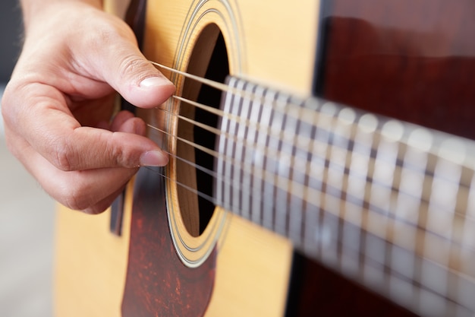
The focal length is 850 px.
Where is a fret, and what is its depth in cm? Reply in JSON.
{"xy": [256, 156], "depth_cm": 35.3}
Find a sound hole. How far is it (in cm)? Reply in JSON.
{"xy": [192, 155], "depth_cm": 38.8}
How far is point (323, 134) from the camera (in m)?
0.325
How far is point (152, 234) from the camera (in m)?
0.422
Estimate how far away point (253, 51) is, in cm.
36.7
